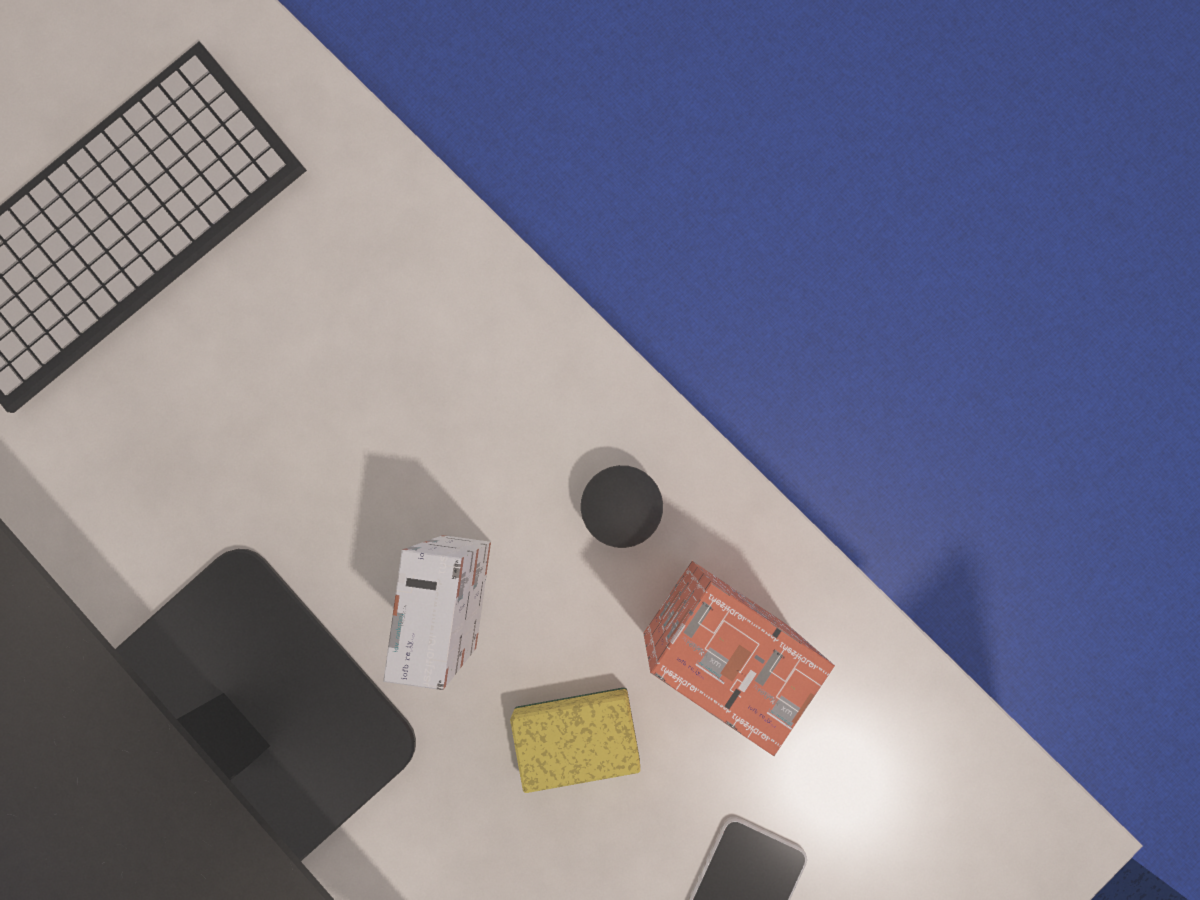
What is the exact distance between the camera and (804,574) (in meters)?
0.846

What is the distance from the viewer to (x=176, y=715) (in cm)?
84.1

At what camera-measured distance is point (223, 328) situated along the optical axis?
0.857 m

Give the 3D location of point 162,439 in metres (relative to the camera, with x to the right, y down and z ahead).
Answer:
(-0.346, -0.008, 0.856)

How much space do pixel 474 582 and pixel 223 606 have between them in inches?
8.50

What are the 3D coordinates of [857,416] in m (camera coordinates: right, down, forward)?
(0.363, -0.047, 1.524)

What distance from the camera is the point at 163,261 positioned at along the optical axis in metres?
0.842

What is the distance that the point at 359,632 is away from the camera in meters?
0.850

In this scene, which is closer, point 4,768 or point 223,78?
point 4,768

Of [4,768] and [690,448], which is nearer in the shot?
[4,768]

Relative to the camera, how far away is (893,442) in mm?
1522

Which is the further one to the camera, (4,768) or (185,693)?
(185,693)

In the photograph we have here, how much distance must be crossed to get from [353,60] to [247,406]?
0.868 metres

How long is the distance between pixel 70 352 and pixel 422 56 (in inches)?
34.11

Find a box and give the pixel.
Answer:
[436,610]

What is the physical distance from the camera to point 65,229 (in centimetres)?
84.3

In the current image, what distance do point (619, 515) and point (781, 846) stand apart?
11.44 inches

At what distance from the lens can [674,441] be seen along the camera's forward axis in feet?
2.789
